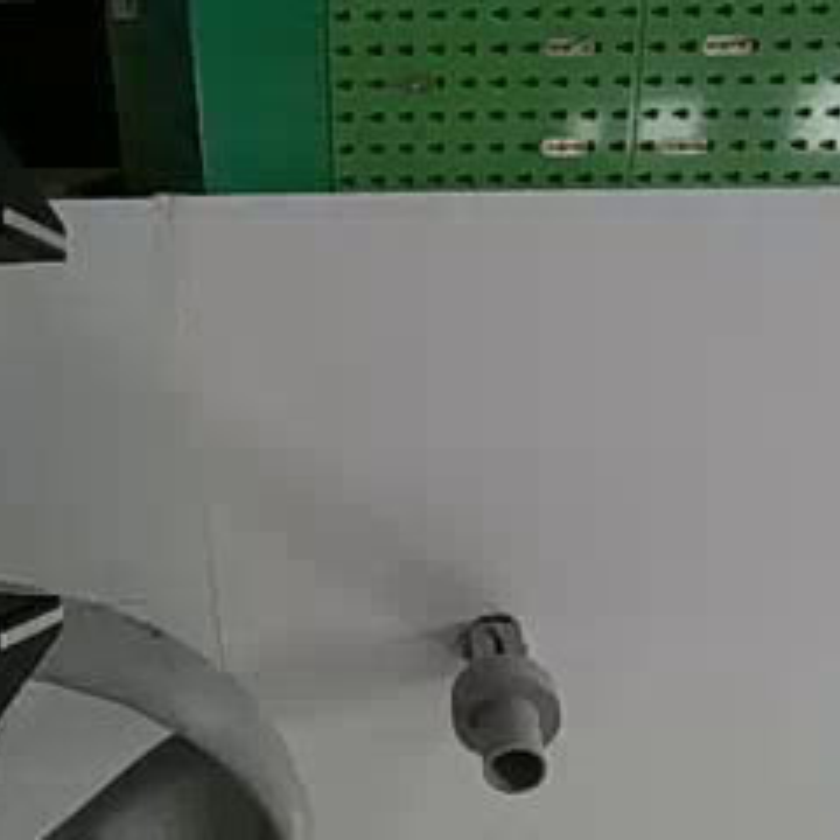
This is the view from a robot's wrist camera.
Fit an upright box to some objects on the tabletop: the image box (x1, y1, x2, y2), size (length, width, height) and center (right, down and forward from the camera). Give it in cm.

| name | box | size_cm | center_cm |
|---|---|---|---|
| gray plastic nozzle | [452, 616, 560, 794] | [6.3, 5.5, 11.6] | [5.1, 17.2, 48.8] |

